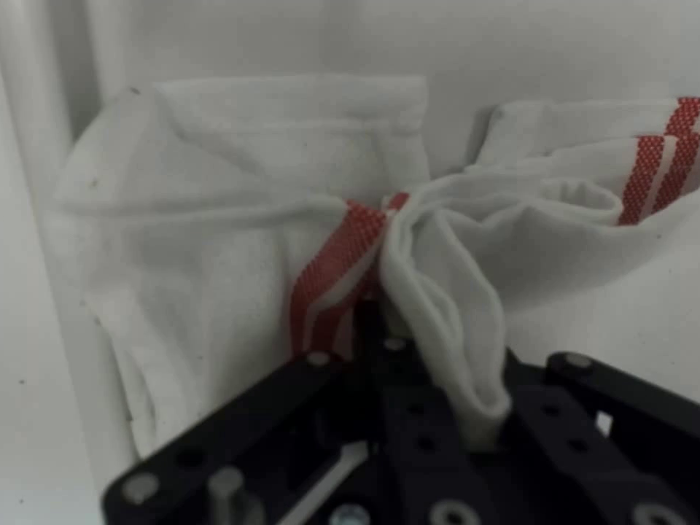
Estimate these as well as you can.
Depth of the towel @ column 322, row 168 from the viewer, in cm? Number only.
15.7
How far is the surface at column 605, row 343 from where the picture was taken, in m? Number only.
0.190
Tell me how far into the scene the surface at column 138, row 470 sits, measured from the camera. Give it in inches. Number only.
3.3
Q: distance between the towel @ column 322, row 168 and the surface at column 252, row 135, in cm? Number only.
2.2
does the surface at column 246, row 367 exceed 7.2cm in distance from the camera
yes
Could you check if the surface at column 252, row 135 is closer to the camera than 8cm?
no
